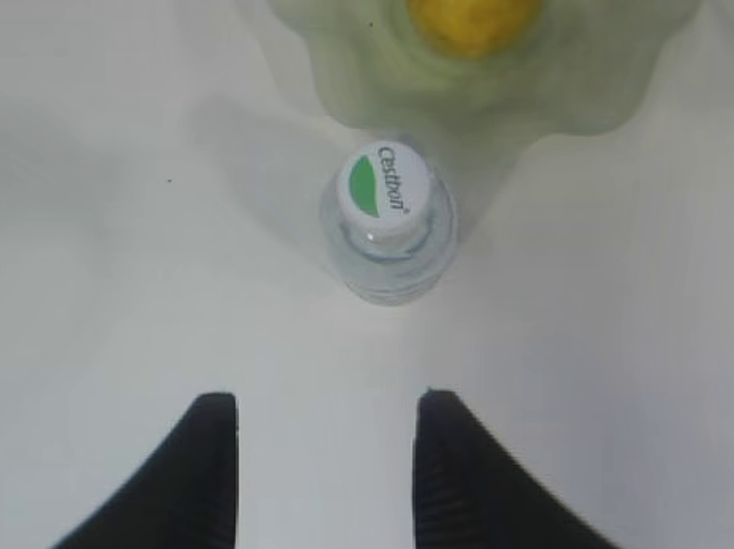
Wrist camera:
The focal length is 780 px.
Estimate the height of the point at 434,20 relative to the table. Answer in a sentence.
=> It's 4.4 cm up.
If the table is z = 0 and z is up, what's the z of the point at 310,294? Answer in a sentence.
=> Its height is 0.0 cm.
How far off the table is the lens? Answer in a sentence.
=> It's 43.3 cm up.
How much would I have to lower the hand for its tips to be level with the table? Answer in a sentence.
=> I'd estimate 31.0 cm.
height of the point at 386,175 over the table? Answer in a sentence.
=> It's 17.6 cm up.
